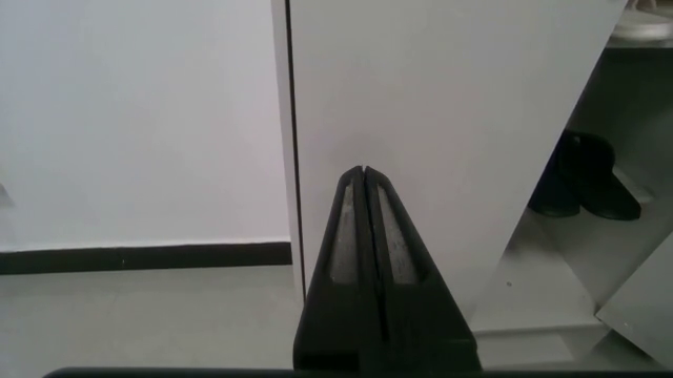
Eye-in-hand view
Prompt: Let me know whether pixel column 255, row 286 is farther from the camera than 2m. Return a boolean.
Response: false

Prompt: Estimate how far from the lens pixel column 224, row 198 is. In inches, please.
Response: 24.8

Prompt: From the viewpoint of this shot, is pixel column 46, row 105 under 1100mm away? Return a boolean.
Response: true

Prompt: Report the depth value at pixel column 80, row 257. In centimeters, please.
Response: 68.9

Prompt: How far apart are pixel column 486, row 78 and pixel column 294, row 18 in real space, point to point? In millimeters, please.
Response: 139

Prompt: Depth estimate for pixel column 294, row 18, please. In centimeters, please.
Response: 20.9

